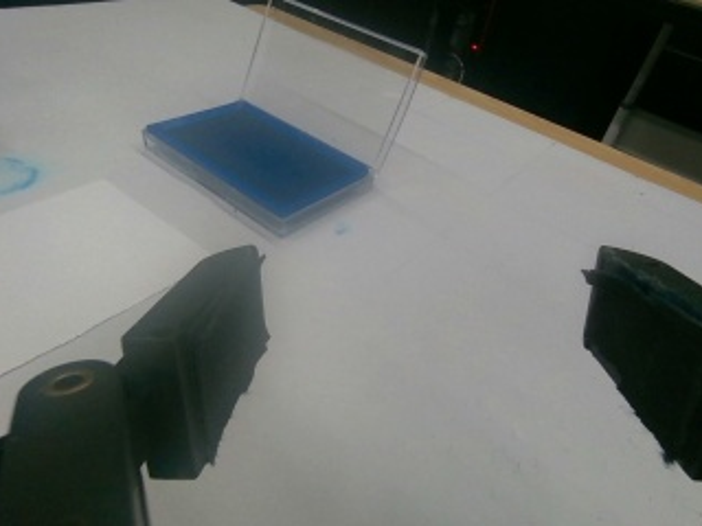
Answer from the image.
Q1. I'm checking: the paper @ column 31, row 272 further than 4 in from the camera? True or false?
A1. true

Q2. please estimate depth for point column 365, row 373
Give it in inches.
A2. 8.5 in

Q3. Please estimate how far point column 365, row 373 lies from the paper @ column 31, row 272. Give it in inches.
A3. 6.6 in

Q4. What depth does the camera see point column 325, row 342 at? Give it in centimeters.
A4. 22.8 cm

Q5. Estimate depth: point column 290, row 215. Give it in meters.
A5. 0.279 m

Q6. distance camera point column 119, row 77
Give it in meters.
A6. 0.421 m

